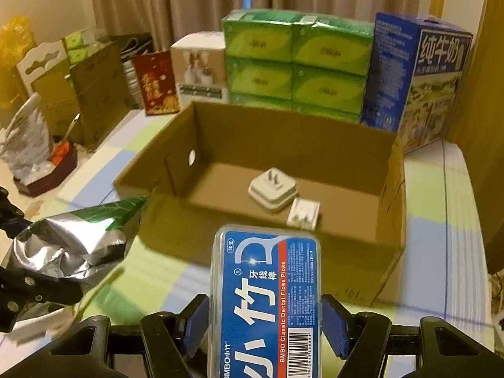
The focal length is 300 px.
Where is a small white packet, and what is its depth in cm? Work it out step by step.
Position in the image: (305, 214)
Edge pixels: (289, 210), (318, 217)
Span in the image = √((318 − 289)² + (217 − 210)²) = 30 px
Actual span ≈ 4.2 cm
Depth = focal length × actual span ÷ span in the image = 300 × 4.2 ÷ 30 = 42.0 cm
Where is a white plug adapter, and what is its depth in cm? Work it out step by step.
Position in the image: (274, 191)
Edge pixels: (261, 206), (285, 173)
Span in the image = √((285 − 261)² + (206 − 173)²) = 41 px
Actual span ≈ 6.5 cm
Depth = focal length × actual span ÷ span in the image = 300 × 6.5 ÷ 41 = 47.6 cm
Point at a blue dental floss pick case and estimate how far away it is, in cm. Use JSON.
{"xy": [265, 304], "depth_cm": 12.2}
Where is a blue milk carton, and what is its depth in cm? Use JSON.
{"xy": [417, 72], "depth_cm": 39.5}
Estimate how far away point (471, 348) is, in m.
0.063
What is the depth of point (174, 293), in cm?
37.6
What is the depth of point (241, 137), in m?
0.476
